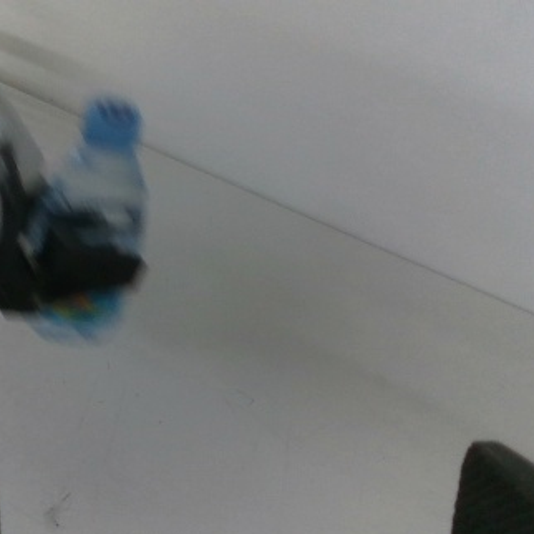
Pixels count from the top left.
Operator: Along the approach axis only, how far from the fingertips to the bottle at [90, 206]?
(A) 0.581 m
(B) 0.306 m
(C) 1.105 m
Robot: (B)
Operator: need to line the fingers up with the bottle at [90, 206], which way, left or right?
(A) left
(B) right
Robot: (A)
